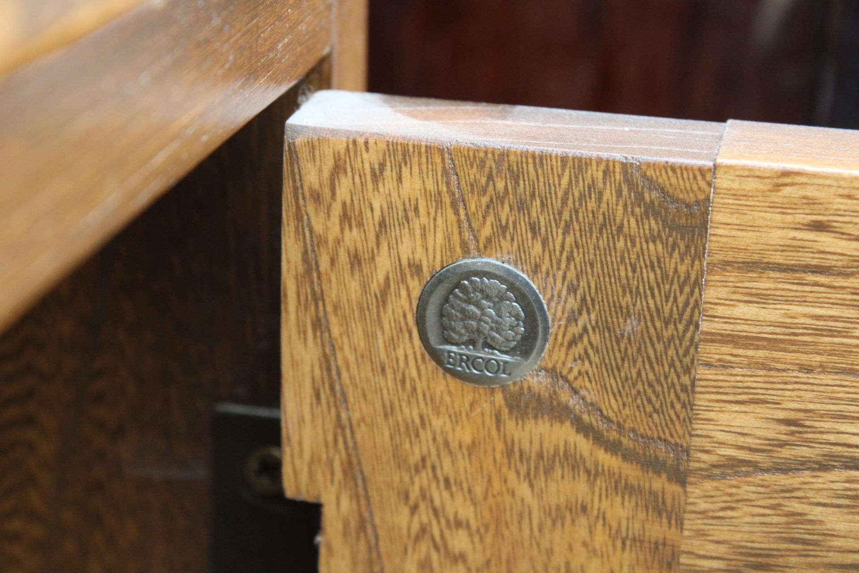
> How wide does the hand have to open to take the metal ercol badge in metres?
0.019 meters or so.
